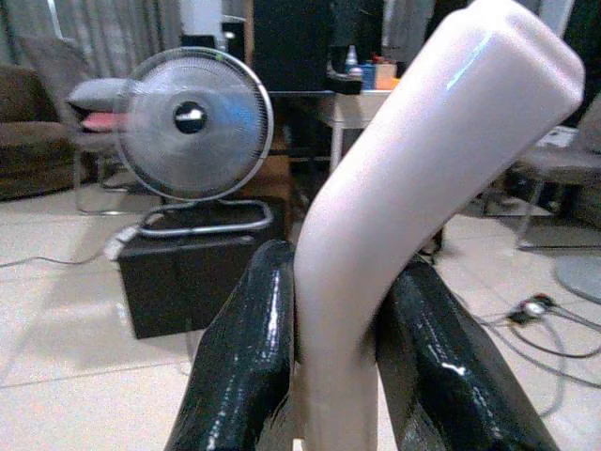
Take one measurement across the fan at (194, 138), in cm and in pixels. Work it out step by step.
Physical span ≈ 50.4 cm
Opposite edges: (188, 47), (202, 233)
Span in the image = sqrt((202 - 188)^2 + (233 - 47)^2) = 187 px
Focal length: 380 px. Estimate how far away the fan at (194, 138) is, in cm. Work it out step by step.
Distance = focal length * physical span / span in the image = 380 * 50.4 / 187 = 102.4 cm
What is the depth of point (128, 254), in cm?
97.4
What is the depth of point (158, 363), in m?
1.003
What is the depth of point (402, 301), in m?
0.069
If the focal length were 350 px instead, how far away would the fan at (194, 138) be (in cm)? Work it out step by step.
Distance = focal length * physical span / span in the image = 350 * 50.4 / 187 = 94.3 cm
